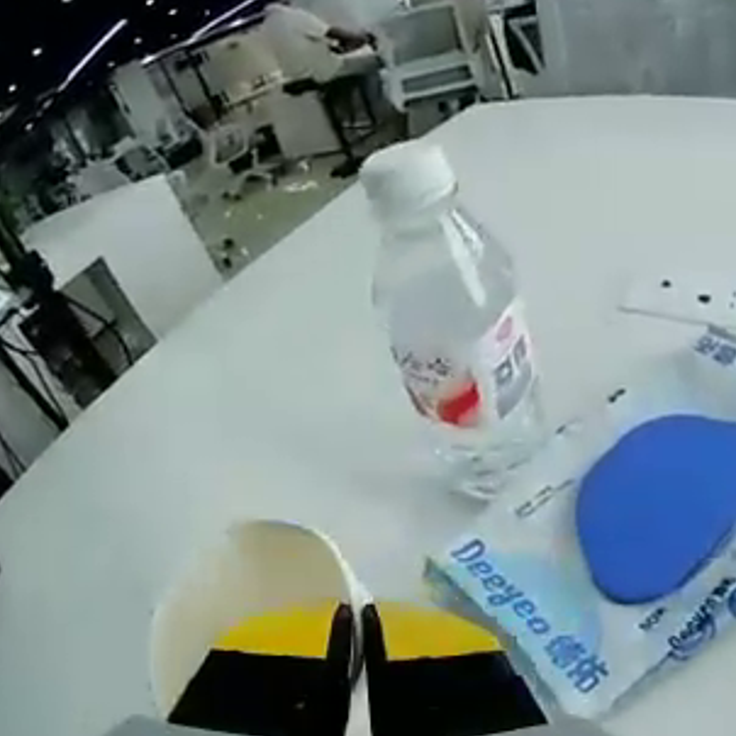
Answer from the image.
- Moving rightward in the image from the bottle @ (444, 288), is the gripper heading away from or toward the paper cup?
- Away from.
- Suppose the robot is aiming for the paper cup but is positioned above the blue wipes pack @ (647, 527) by mistake. To fix this, should it move left or right?
- Left.
- Panning which way, right or left, would bring the blue wipes pack through the centre of the view before it exits?
- Right.
